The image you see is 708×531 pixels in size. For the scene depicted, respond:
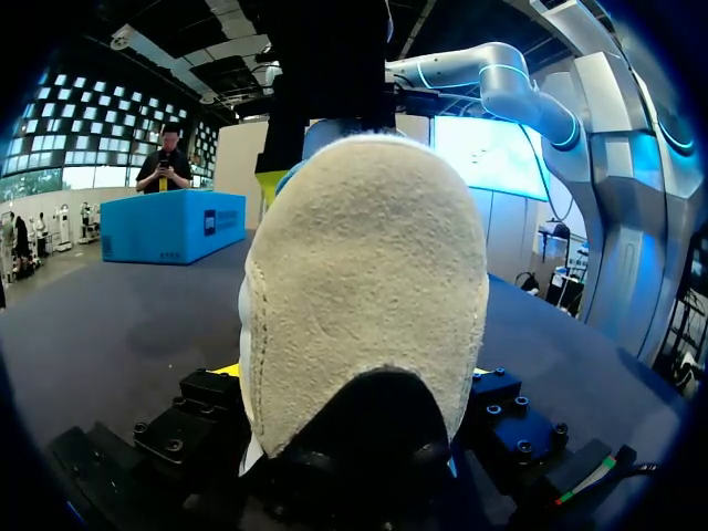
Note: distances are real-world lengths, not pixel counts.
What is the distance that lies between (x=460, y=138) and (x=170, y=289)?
2.128 meters

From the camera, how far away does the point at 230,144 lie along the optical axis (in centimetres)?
218.1

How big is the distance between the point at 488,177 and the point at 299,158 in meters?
1.955

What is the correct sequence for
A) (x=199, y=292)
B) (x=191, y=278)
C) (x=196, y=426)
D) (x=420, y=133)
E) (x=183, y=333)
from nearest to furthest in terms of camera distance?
(x=196, y=426)
(x=183, y=333)
(x=199, y=292)
(x=191, y=278)
(x=420, y=133)

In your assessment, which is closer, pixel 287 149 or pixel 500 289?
pixel 287 149

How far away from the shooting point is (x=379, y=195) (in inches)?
1.97

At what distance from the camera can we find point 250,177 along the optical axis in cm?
228.3

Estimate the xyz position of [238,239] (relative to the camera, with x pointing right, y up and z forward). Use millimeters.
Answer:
(-341, 94, 641)

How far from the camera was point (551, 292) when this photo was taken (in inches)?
69.98

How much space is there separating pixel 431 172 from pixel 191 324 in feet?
0.741

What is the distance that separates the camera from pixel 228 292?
0.265 meters

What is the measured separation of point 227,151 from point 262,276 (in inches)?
115.85

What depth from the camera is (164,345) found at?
0.455 feet

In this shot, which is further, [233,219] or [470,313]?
[233,219]

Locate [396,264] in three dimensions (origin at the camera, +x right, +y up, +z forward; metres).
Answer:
(0.010, 0.001, 0.051)

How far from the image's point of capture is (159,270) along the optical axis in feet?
1.026

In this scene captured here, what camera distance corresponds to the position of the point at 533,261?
7.325 feet

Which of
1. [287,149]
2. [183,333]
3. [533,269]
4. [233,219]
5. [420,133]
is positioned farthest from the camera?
[533,269]

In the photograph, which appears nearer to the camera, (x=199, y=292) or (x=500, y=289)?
(x=199, y=292)

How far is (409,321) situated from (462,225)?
27 millimetres

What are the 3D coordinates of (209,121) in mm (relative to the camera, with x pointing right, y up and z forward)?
(-3314, 3489, 3860)

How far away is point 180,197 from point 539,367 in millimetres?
546

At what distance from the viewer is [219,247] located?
1.662ft
